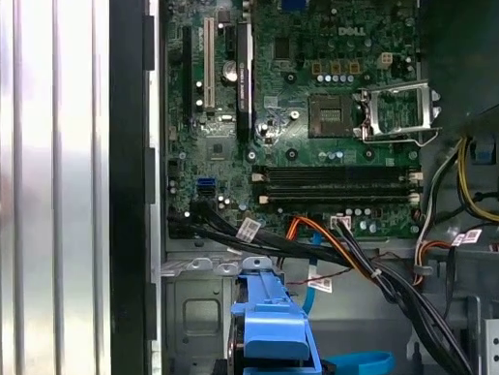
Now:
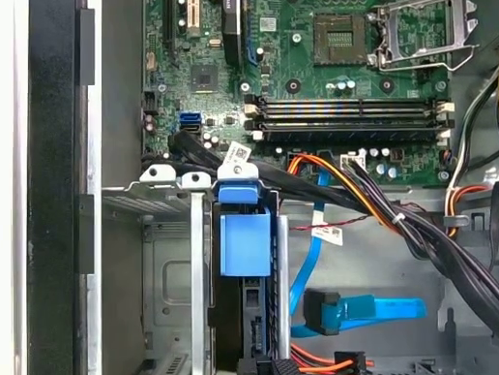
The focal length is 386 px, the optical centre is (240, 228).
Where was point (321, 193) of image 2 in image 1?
[315, 254]
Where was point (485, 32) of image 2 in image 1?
[447, 119]
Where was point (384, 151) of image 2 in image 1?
[366, 211]
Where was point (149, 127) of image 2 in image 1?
[172, 190]
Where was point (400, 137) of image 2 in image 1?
[379, 200]
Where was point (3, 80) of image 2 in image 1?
[44, 144]
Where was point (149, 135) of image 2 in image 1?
[172, 195]
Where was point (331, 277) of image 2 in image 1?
[322, 311]
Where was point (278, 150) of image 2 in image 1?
[280, 210]
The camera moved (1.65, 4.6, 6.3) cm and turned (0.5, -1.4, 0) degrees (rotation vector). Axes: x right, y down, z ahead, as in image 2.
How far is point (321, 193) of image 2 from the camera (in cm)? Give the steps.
Match in image 1: (315, 254)
Lens distortion: small
With the camera's turn undone = (315, 254) rotated by (-0.5, 1.4, 0) degrees = (325, 258)
Parallax in y = 258 - 193 = 65 px
Pixels from centre = 258 - 228 = 30 px
Depth = (focal length * move down - pixels from centre * move ahead) / parallax = (386 * 4.6 - 30 * 6.3) / 65 = (1775.6 - 189) / 65 = 1586.6 / 65 = 24.4 cm
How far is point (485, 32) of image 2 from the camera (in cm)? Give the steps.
Match in image 1: (447, 119)
Lens distortion: small
With the camera's turn undone = (447, 119) rotated by (-0.5, 1.4, 0) degrees = (459, 121)
Parallax in y = 121 - 32 = 89 px
Pixels from centre = 121 - 228 = -107 px
Depth = (focal length * move down - pixels from centre * move ahead) / parallax = (386 * 4.6 - (-107) * 6.3) / 89 = (1775.6 - (-674.1)) / 89 = 2449.7 / 89 = 27.5 cm
